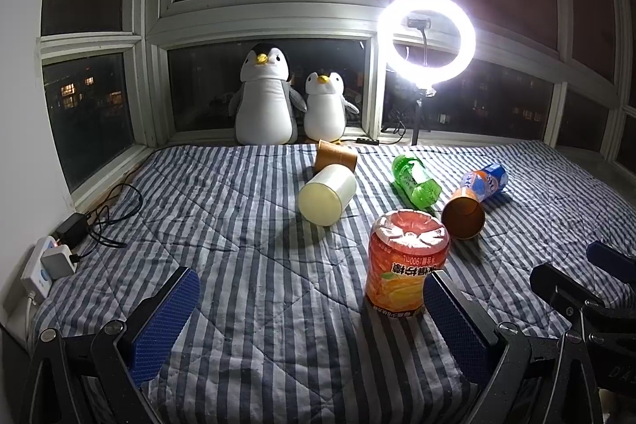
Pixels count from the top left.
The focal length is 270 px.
1. Planning a pinch grasp: is the green bottle at (415, 182) narrower than the 0.032 meters finger gap? Write 1 for yes and 0 for no.
0
2. Nearer to camera: the orange bottle at (405, 264), or the brown cup at (464, 214)? Answer in a sentence.
The closer one is the orange bottle.
3. what is distance of the blue-orange bottle at (486, 182) to the camera
Tell me briefly.
0.456 meters or so.
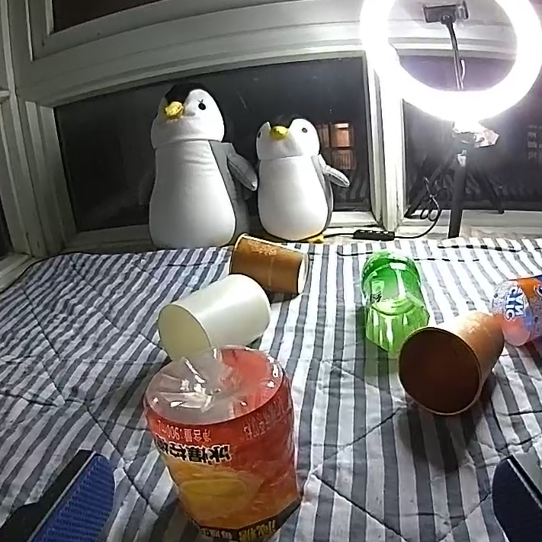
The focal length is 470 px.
4. Nearer to camera: the green bottle at (395, 300), or the orange bottle at (227, 441)? Answer in a sentence.
The closer one is the orange bottle.
5. what is distance of the white cup at (217, 317) to the camera
Tell me briefly.
0.423 meters or so.
